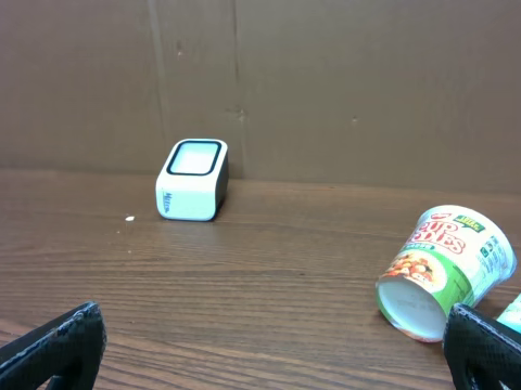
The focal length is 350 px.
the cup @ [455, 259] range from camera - 29.9 centimeters
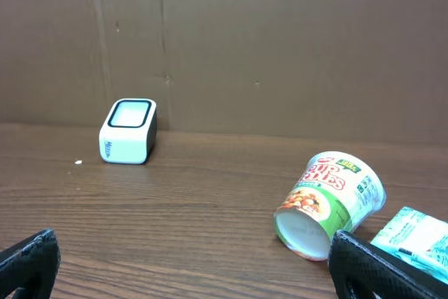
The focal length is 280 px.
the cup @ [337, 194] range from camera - 29.9 centimeters
